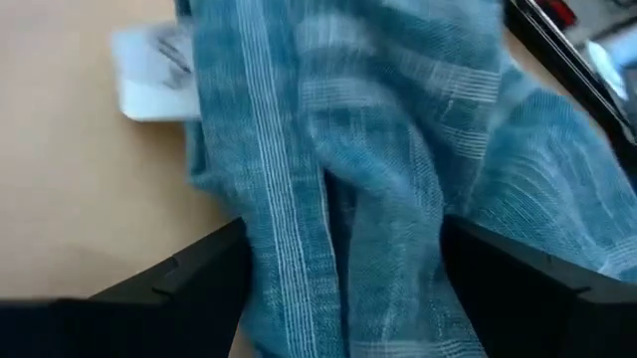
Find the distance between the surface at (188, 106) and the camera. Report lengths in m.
Its depth is about 0.113 m.
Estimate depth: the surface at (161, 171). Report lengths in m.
The depth is 0.112 m.
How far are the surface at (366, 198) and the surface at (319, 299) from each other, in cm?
Estimated: 2.9 cm.
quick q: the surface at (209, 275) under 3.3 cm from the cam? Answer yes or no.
No
